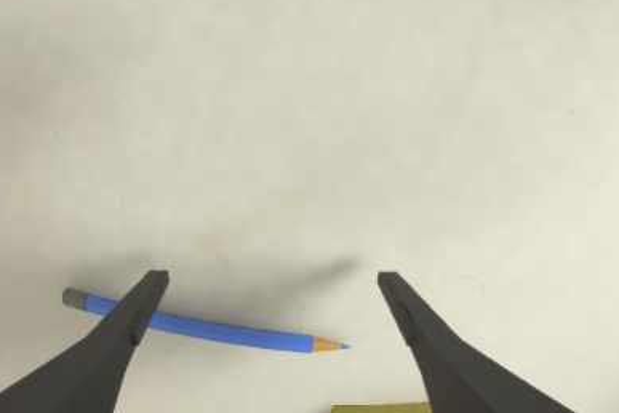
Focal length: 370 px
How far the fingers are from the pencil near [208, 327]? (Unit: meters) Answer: 0.046
